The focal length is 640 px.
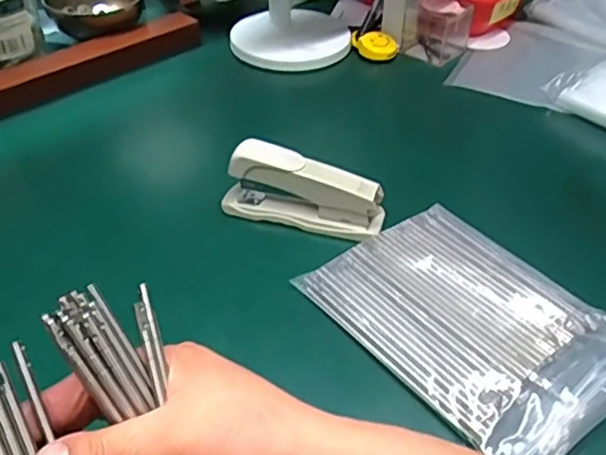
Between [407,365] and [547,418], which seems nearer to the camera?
[547,418]

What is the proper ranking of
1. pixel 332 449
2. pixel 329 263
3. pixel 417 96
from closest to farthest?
1. pixel 332 449
2. pixel 329 263
3. pixel 417 96

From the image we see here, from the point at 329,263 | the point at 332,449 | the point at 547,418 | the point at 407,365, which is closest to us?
the point at 332,449

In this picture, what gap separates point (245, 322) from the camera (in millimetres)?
447

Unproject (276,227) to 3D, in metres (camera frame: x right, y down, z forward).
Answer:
(-0.021, 0.000, 0.494)

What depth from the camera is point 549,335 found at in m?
0.40

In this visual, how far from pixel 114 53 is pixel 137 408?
0.54 metres

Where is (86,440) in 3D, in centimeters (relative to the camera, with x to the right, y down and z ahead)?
(-8.2, 8.1, 24.2)

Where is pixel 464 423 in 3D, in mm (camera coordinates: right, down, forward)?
(89, 107, 349)

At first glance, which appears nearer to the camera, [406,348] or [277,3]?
[406,348]

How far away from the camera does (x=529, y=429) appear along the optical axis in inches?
13.14

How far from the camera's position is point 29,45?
0.67 m

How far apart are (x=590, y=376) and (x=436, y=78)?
16.80 inches

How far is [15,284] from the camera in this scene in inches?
18.62

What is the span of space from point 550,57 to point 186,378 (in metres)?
0.71

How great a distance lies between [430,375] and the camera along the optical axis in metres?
0.37

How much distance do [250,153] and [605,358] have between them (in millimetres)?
275

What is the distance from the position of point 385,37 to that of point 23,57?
0.40m

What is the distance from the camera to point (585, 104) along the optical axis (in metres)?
0.63

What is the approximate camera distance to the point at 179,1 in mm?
776

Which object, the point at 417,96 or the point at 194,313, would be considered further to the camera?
the point at 417,96

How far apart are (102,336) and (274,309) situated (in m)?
0.20

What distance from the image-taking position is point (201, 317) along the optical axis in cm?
46.0
